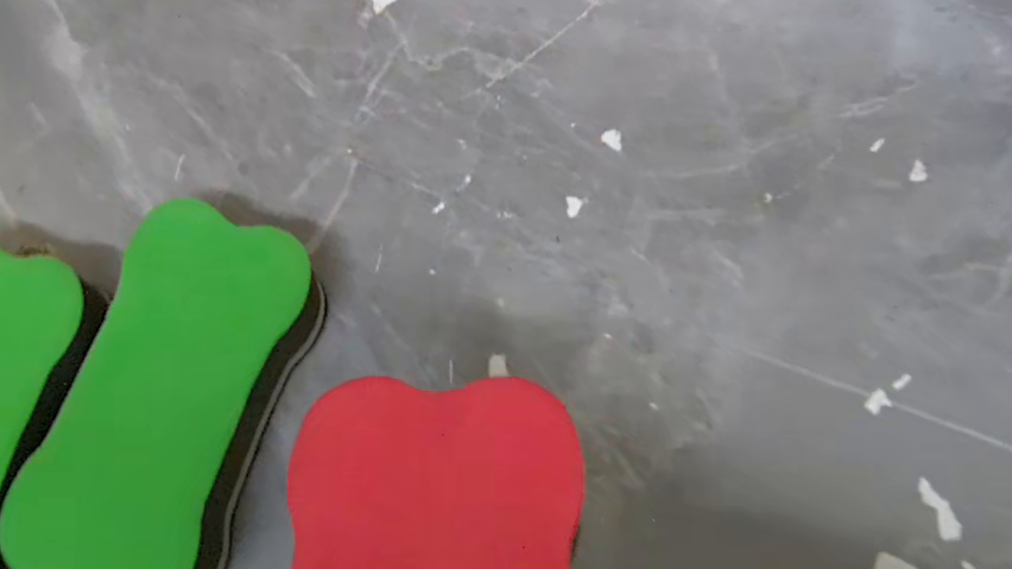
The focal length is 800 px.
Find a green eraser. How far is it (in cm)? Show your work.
Location: (122, 495)
Endpoints: (78, 375), (254, 447)
Size in the image = √((254 − 78)² + (447 − 375)²) = 190 px
Real size ≈ 3.6 cm
Distance = focal length × real size / size in the image = 800 × 3.6 / 190 = 15.2 cm
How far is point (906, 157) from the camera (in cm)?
17.5
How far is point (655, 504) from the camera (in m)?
0.154
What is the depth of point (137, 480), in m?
0.144
